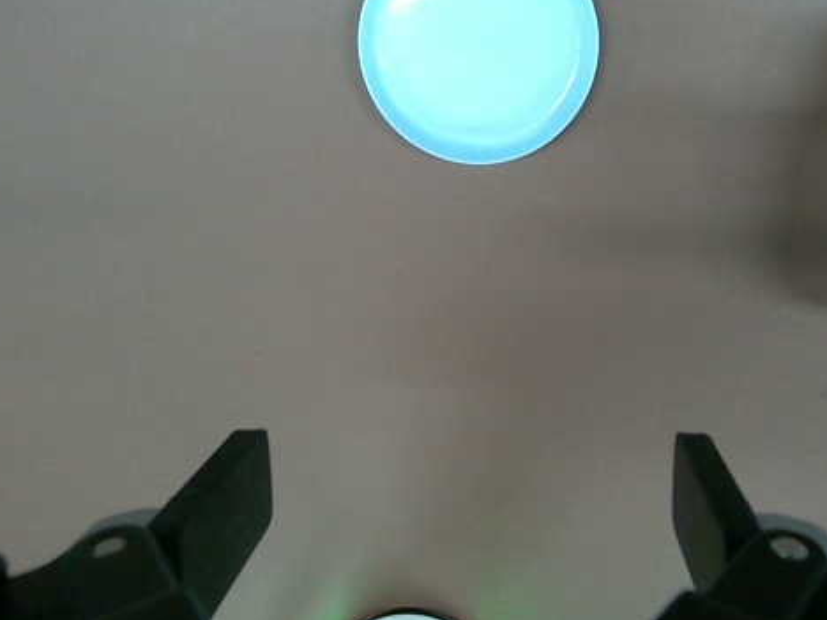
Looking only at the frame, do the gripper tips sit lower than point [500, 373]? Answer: yes
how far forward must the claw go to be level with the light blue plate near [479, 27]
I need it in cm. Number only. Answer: 39.0
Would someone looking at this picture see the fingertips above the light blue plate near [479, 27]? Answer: no
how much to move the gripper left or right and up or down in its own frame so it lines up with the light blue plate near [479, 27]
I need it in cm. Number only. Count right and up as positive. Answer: (-1.8, 17.4)
